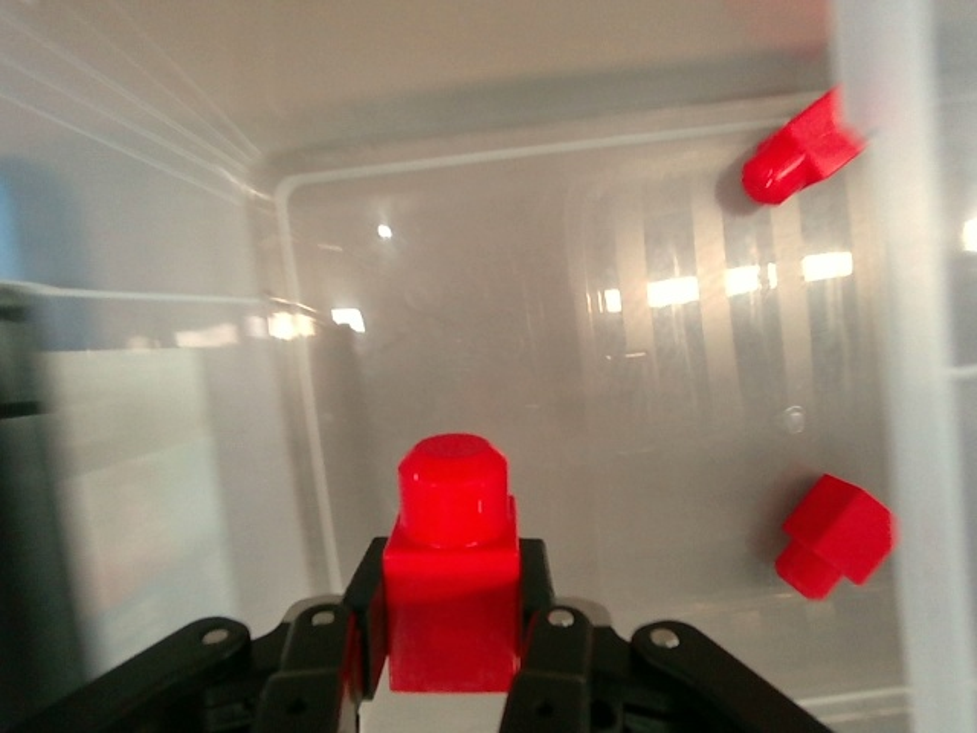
(1) How wide is the tiny bright red plastic block at (812, 145), for grasping purposes in millimetres?
Solution: I'd estimate 30 mm.
